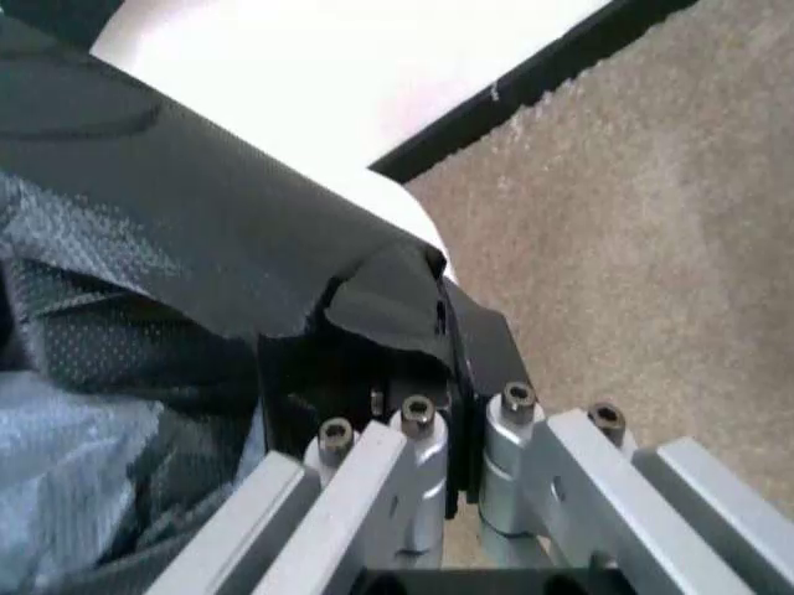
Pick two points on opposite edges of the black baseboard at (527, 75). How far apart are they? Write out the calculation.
True size ≈ 4.3 cm
Edges: (521, 64), (540, 96)
Apparent size = √((540 - 521)² + (96 - 64)²) = 37 px
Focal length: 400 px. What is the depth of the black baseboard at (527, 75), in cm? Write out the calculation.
Distance = focal length · true size / apparent size = 400 · 4.3 / 37 = 46.5 cm
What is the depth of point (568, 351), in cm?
42.3
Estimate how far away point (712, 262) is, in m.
0.366
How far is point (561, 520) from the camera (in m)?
0.077
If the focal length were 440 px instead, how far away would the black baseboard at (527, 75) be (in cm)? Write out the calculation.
Distance = focal length · true size / apparent size = 440 · 4.3 / 37 = 51.1 cm
